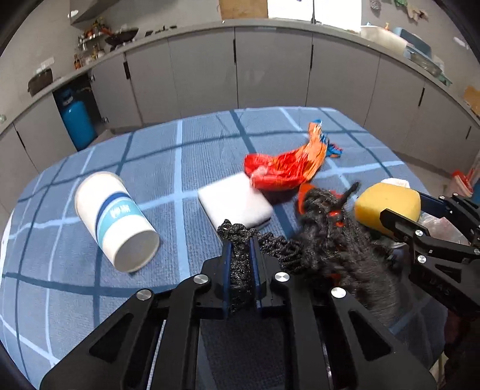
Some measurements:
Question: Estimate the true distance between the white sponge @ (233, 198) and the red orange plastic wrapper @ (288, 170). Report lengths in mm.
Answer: Somewhere around 66 mm.

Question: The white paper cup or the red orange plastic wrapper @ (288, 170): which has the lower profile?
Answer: The red orange plastic wrapper is less tall.

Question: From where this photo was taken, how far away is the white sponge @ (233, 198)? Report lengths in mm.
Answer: It's about 170 mm away.

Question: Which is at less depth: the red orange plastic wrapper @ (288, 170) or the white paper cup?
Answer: Going with the white paper cup.

